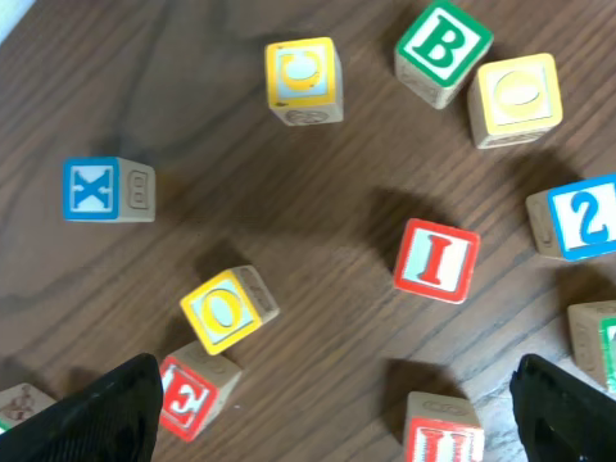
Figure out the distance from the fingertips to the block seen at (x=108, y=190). 6.1 inches
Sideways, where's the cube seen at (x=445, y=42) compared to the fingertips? Right: 1.9 inches
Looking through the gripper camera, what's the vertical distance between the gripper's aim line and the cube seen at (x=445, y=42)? Up: 2.6 inches
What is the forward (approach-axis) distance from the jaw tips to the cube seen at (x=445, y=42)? 4.8 inches
